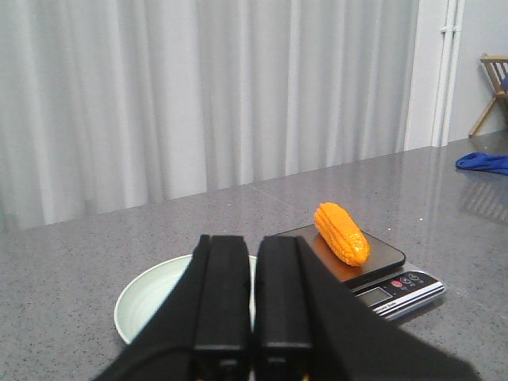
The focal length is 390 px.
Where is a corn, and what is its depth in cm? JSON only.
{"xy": [336, 225], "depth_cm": 50.2}
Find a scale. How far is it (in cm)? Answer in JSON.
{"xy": [390, 285], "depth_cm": 46.2}
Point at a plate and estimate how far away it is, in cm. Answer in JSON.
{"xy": [144, 295], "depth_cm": 46.8}
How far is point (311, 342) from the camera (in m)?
0.077
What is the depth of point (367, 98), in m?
1.078
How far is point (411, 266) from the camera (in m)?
0.502
